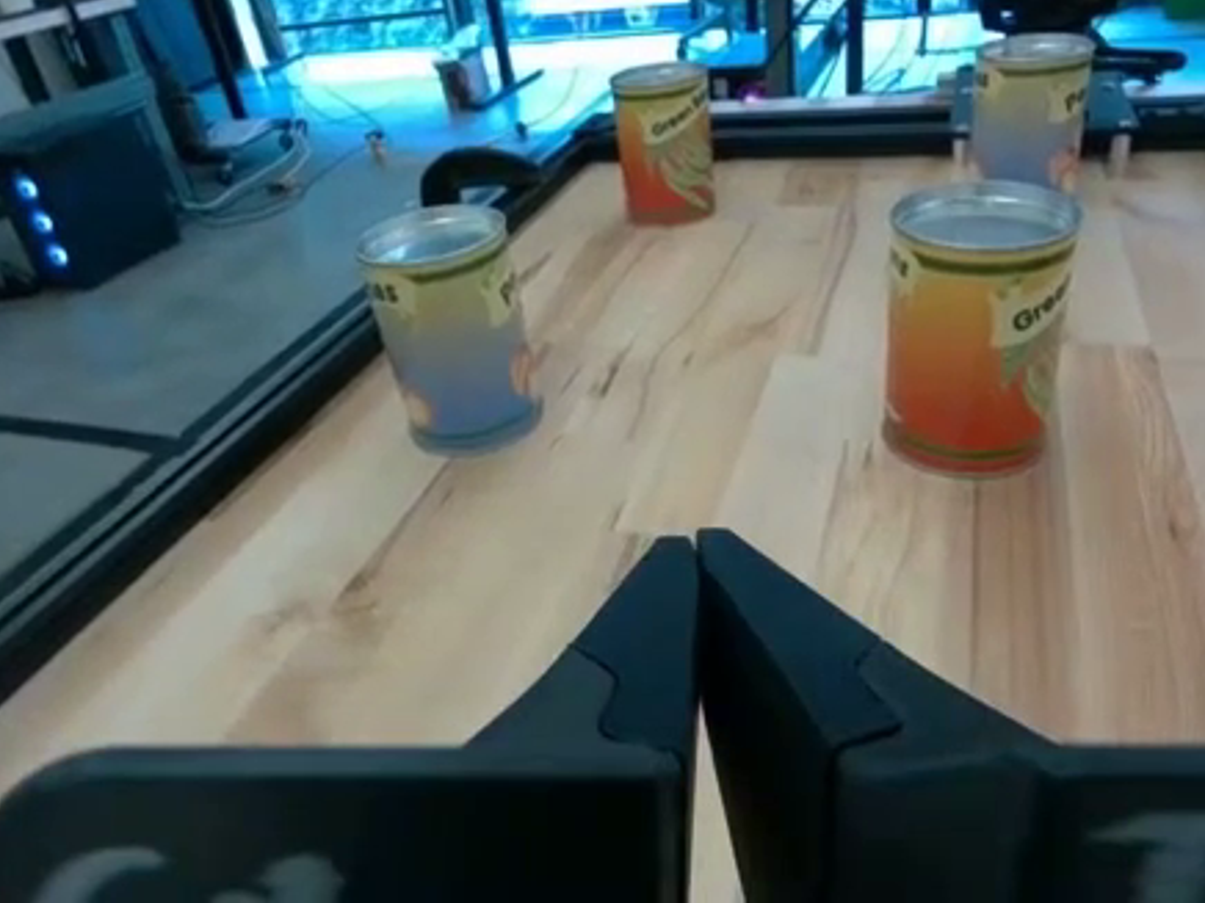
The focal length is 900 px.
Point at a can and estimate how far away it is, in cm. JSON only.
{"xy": [979, 230], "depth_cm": 32.1}
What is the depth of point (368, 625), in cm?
33.2
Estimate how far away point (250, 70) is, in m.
4.551
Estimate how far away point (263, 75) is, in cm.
467.5
